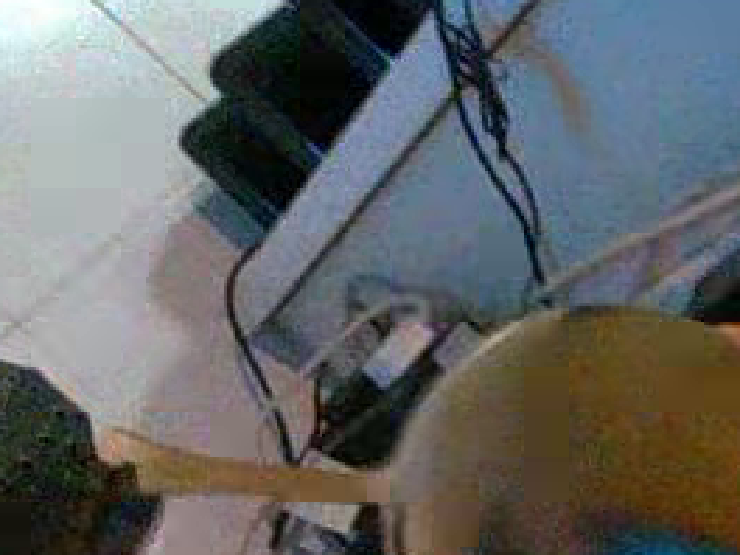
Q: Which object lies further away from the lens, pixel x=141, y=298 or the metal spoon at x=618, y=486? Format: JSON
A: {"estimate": "pixel x=141, y=298"}
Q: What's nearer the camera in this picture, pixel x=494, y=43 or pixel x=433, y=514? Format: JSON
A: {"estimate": "pixel x=433, y=514"}
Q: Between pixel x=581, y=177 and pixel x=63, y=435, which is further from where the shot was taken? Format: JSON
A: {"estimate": "pixel x=581, y=177"}
